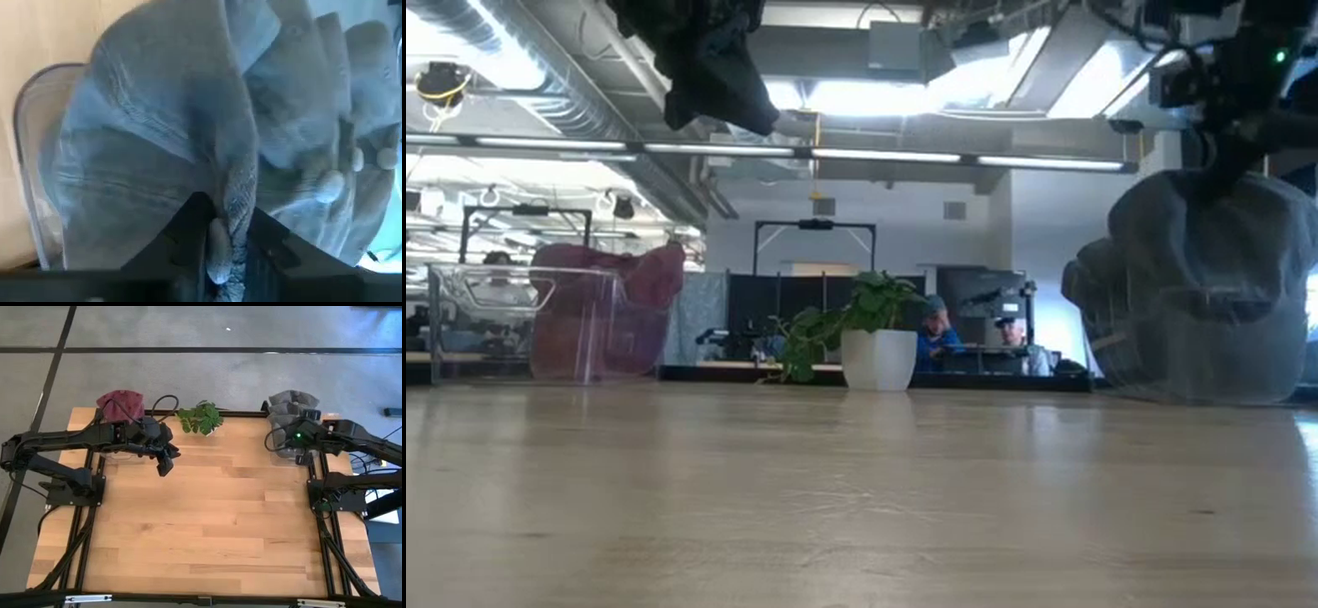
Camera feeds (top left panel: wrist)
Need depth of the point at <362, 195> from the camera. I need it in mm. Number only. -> 217
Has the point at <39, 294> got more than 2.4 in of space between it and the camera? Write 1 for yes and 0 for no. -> 0
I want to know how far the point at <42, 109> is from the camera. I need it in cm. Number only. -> 25.2
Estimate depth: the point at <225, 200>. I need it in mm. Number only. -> 86
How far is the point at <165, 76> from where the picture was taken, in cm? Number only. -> 10.8
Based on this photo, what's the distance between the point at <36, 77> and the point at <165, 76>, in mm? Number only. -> 189
